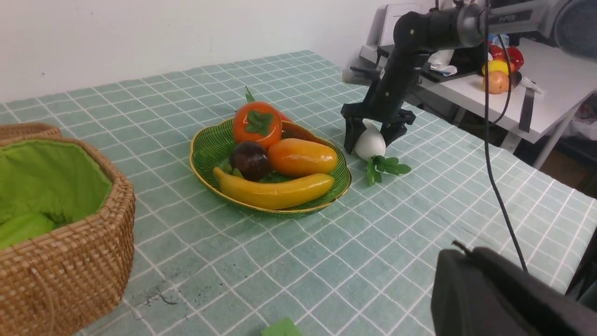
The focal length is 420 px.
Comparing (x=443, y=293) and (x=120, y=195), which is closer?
(x=443, y=293)

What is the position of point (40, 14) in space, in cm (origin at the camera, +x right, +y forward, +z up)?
(-42.5, 68.5, 25.8)

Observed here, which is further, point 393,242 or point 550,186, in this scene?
point 550,186

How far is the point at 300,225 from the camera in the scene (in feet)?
2.078

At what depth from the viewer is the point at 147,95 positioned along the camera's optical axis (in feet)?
2.820

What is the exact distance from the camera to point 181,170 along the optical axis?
680 mm

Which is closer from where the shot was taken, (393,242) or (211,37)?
(393,242)

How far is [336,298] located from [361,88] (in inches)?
30.48

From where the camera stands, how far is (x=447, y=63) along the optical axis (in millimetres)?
1436

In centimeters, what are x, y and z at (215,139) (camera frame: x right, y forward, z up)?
(-14.7, 71.3, 5.8)

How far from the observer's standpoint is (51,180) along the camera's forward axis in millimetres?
457

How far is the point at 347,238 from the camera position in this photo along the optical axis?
0.636 meters

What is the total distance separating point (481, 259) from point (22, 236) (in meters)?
0.459

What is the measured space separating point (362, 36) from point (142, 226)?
46.20 inches

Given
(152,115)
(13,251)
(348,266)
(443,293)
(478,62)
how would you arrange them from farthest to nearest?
(478,62), (152,115), (348,266), (13,251), (443,293)

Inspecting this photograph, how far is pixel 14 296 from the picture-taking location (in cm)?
33.1

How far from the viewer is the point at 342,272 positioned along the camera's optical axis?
575mm

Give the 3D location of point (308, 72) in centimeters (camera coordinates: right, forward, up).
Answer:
(1.9, 119.6, 28.7)

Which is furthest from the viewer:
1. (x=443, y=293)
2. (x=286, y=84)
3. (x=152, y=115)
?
(x=286, y=84)

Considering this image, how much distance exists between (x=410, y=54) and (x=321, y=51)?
0.721 meters

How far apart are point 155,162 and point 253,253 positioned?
0.241 m

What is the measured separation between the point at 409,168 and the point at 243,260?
0.411m

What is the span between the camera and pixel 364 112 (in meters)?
0.739
